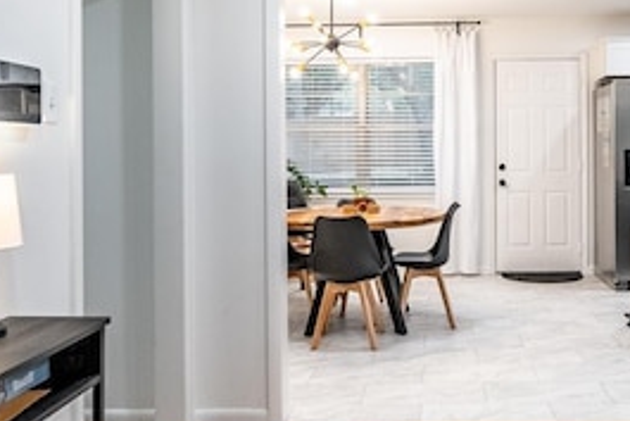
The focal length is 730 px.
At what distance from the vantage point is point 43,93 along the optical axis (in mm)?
2232

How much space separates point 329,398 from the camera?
373 cm

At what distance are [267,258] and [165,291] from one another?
44 cm

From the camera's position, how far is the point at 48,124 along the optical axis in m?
2.26

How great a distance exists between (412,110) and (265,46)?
394 centimetres

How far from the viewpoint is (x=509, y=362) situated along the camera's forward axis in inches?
161

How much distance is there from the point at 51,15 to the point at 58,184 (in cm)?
49

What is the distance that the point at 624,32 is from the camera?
6.40 meters

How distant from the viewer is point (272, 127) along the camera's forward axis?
3331mm

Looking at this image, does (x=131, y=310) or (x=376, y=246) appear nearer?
(x=131, y=310)

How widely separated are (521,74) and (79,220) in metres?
5.19

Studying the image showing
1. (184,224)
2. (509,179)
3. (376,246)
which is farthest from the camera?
(509,179)

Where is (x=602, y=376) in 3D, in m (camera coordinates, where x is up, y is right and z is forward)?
(-0.89, 1.53, 3.72)

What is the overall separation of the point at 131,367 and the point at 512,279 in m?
4.00

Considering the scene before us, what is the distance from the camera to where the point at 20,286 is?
2.14 meters

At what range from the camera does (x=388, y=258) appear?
15.5 ft

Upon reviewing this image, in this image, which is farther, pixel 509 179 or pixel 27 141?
pixel 509 179

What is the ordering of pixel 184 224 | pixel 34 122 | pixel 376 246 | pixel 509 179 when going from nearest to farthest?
pixel 34 122 < pixel 184 224 < pixel 376 246 < pixel 509 179

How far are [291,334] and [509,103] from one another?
3189 mm

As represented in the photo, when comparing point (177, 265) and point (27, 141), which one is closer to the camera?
point (27, 141)

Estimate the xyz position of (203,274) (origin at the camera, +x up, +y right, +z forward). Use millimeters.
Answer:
(-275, -461, 3425)

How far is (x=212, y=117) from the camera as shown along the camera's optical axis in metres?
3.37

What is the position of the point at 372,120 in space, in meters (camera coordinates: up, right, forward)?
(0.89, 0.59, 7.14)
